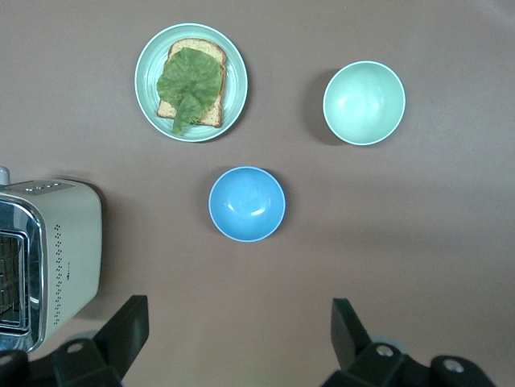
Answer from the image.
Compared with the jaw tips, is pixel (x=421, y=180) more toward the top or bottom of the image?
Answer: Top
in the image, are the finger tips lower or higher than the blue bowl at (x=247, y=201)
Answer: Lower
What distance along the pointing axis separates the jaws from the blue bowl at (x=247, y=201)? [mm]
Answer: 432 mm
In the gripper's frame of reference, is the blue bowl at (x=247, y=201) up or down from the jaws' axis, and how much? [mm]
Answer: Up: 15 mm
